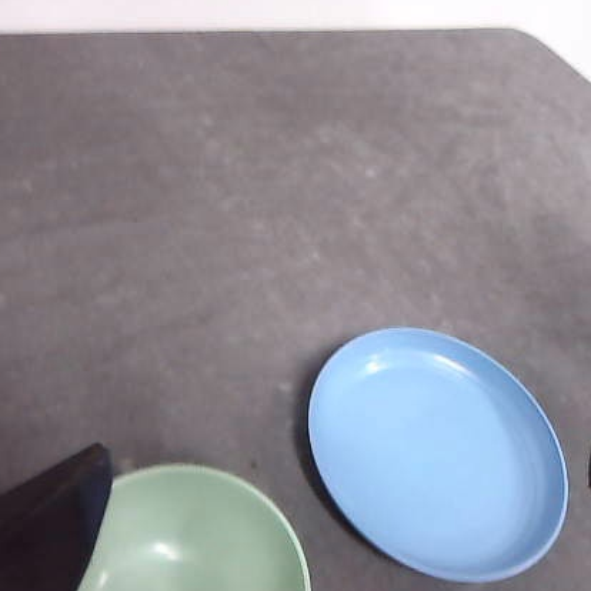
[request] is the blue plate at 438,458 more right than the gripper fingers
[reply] Yep.
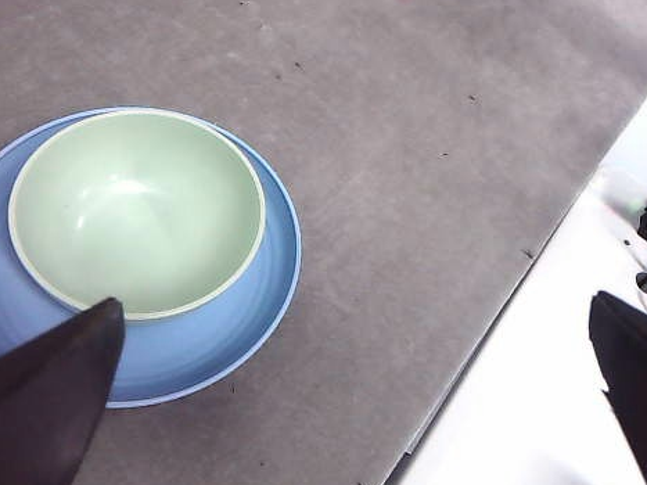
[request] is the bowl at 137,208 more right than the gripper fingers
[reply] Nope.
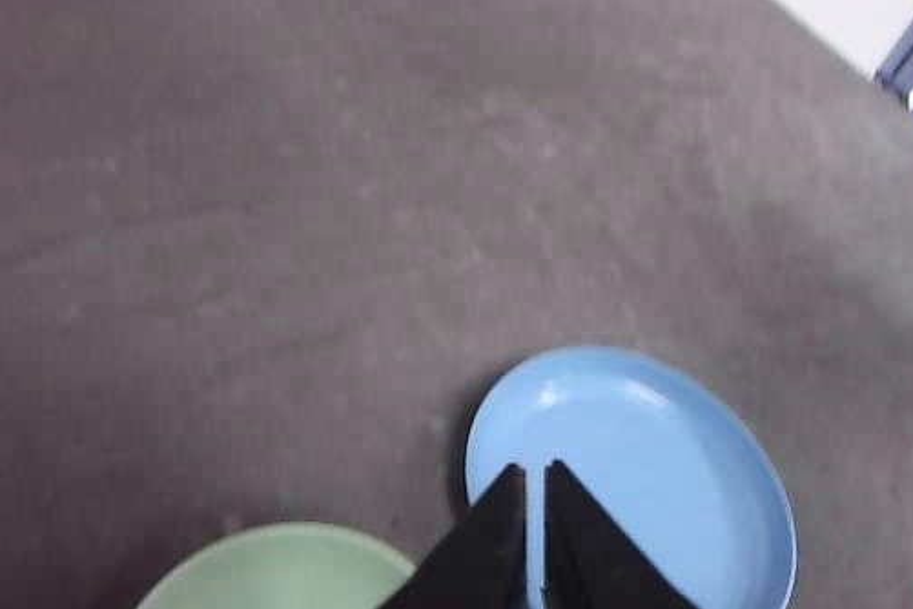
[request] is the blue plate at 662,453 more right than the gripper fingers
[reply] Yep.
